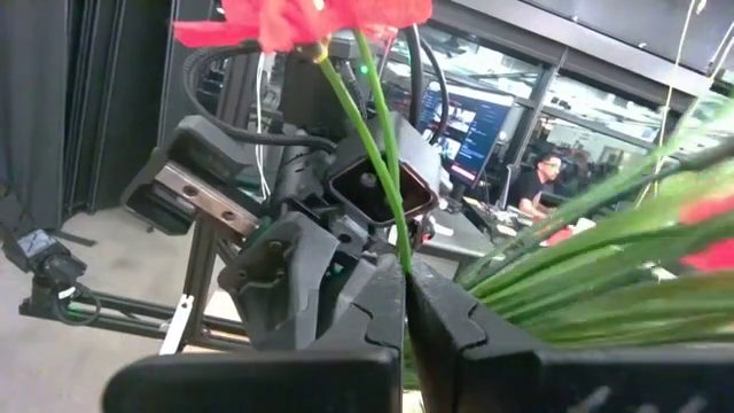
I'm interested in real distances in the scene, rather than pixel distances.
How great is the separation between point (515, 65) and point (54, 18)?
11.287 ft

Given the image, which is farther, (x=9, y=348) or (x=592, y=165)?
(x=592, y=165)

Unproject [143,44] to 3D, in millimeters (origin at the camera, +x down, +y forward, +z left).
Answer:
(-1001, 2262, 1416)

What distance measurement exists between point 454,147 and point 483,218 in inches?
54.07

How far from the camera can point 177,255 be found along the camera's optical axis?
2348 mm

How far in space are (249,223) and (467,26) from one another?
3728mm

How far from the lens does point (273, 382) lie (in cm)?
3.5

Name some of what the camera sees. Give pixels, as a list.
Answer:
- thin red-flower stem [377,163]

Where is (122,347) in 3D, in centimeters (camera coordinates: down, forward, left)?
(61.9, 162.1, 111.1)

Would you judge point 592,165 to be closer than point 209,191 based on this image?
No

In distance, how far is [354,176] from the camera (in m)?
0.193

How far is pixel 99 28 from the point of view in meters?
2.021

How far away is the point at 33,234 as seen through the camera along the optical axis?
0.559 meters

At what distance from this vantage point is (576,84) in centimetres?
350.8

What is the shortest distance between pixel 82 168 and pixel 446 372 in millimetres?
2866

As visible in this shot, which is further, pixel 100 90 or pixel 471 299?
pixel 100 90

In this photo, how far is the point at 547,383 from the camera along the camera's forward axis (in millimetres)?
36

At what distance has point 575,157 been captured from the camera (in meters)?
3.703
